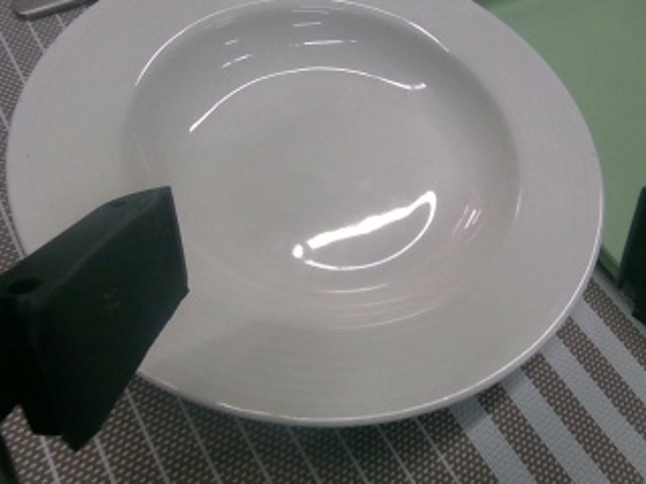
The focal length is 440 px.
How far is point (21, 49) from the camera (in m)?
0.199
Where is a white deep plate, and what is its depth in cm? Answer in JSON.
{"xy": [297, 190], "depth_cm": 18.0}
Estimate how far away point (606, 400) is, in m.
0.169
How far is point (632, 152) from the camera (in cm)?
22.8
